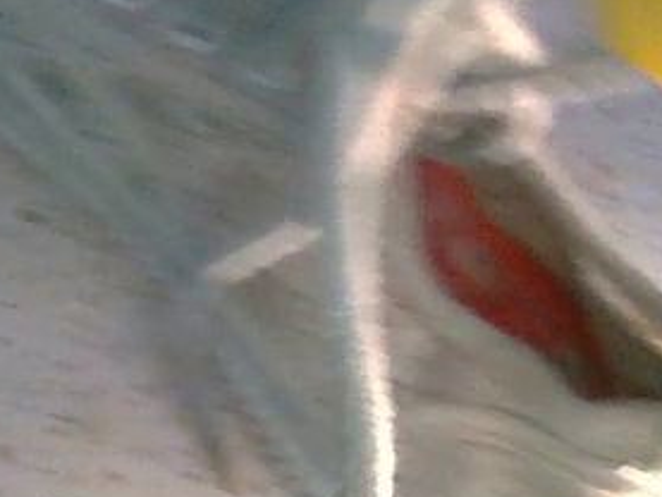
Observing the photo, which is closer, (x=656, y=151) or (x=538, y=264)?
(x=538, y=264)

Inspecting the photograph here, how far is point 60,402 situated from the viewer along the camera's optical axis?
20.3 cm

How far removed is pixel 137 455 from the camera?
206 mm

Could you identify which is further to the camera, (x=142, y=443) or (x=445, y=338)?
(x=142, y=443)

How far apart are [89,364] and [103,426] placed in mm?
14

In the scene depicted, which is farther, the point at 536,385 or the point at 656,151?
the point at 656,151

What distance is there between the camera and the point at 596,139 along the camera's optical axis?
257 millimetres

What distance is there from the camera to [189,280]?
17.1 centimetres

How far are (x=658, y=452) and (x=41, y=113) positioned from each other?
12.3cm

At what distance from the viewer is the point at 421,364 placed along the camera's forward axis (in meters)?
0.167

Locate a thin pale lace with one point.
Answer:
(362, 407)

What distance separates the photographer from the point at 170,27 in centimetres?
16.8

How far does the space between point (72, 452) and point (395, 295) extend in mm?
86

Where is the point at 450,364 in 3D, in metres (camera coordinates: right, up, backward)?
(0.021, -0.021, -0.167)

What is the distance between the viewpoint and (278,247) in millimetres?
166

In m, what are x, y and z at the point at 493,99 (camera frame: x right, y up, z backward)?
(0.028, 0.025, -0.162)

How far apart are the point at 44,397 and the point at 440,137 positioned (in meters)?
0.103

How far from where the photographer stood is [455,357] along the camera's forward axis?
6.57 inches
